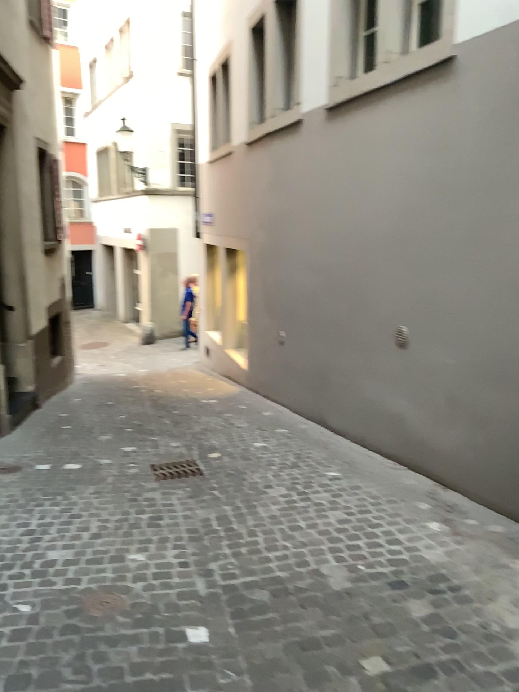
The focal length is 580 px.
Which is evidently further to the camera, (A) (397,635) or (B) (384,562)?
(B) (384,562)

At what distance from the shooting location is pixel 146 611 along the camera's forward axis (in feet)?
8.09

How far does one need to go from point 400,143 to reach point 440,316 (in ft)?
4.24

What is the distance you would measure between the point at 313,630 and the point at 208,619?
44 centimetres

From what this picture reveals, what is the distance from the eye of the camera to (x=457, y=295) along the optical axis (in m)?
3.64

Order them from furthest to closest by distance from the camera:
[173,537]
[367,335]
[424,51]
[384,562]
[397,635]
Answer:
[367,335]
[424,51]
[173,537]
[384,562]
[397,635]

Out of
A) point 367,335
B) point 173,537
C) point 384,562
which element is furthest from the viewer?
point 367,335

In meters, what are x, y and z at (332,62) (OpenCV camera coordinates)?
(0.64, -2.37, 4.97)

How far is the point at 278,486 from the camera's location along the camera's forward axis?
13.1ft

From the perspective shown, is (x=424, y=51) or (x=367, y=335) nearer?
(x=424, y=51)

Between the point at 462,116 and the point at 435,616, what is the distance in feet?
9.06

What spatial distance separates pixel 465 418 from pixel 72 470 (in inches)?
112

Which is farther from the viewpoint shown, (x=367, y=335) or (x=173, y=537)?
(x=367, y=335)

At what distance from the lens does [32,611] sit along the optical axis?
2.45 m

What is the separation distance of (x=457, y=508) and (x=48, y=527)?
2412 mm

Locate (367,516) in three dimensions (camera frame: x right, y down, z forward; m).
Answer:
(0.64, 1.05, 3.41)

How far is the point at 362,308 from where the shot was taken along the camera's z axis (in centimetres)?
480

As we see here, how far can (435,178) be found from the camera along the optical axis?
3.77 meters

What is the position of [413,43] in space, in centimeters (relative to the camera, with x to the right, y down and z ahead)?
(105, -200, 393)

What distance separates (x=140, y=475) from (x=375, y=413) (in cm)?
191

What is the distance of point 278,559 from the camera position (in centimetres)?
292

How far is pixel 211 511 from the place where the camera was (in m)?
3.59

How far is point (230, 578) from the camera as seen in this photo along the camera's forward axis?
275 centimetres
